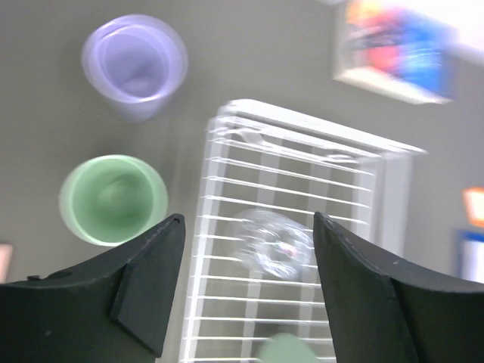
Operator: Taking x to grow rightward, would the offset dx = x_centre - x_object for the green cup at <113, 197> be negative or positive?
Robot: Positive
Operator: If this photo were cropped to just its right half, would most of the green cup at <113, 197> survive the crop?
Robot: No
